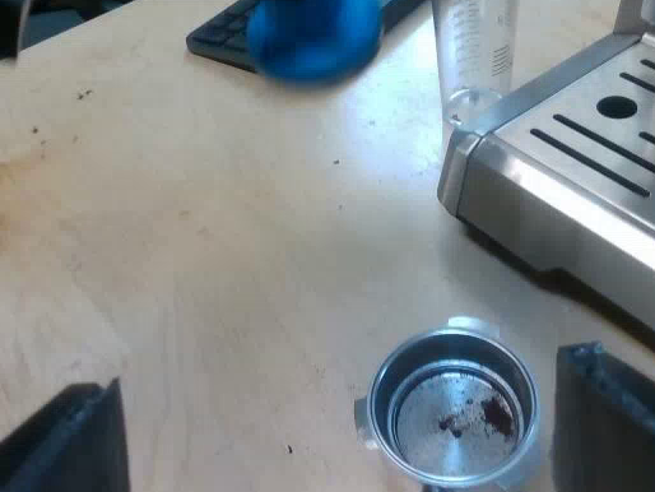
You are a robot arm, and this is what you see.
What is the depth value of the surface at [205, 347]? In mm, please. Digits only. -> 384
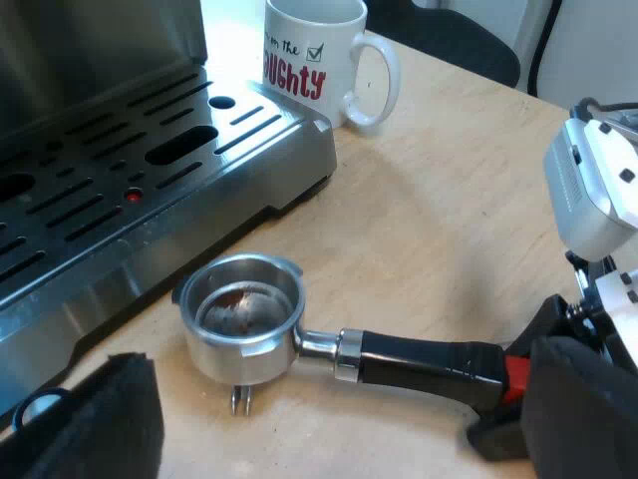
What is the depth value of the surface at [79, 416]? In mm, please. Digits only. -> 90
